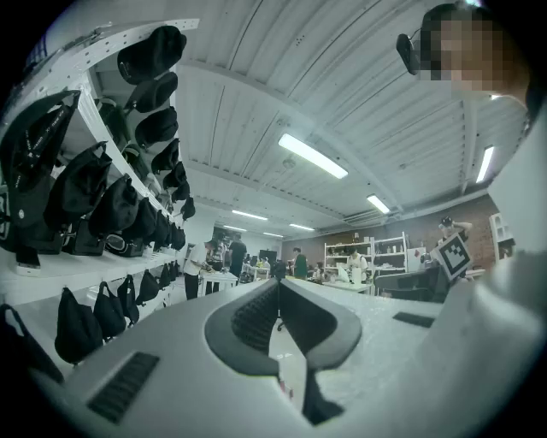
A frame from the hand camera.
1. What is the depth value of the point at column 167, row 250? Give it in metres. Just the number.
1.14
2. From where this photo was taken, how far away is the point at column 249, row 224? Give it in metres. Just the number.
4.82
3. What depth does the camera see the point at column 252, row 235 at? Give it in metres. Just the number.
4.85
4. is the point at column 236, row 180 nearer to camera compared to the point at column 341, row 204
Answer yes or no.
yes
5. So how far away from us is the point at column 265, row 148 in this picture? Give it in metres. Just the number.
1.99
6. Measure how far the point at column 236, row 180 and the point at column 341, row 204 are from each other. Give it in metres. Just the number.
2.97
